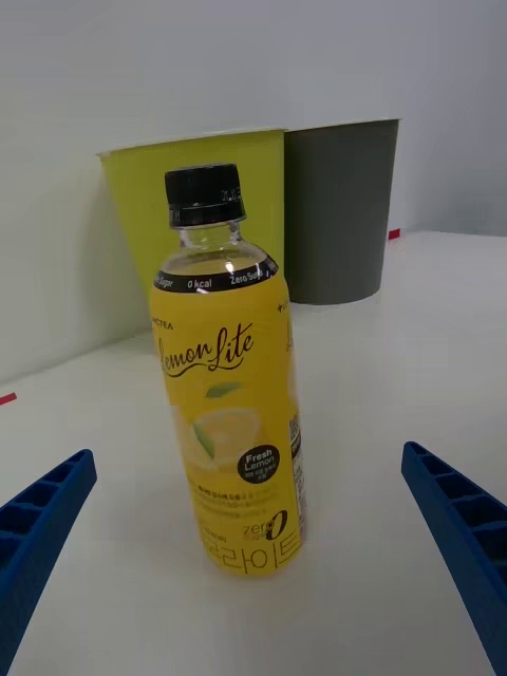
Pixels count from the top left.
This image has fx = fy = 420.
depth separation pixel [169, 469] to pixel [349, 365]	10.5 centimetres
real distance the PET bottle at [231, 391] to pixel [324, 120]	65.0 centimetres
the PET bottle at [231, 391] depth (from camera)	17.4 centimetres
depth reading for pixel [130, 81]	47.8 centimetres
greater camera distance (pixel [324, 120], pixel [29, 495])	Pixel [324, 120]
depth of pixel [198, 364]	17.0 centimetres
pixel [250, 505] z-depth	20.2 centimetres
pixel [130, 81] ↔ pixel [29, 495] distance	50.6 centimetres
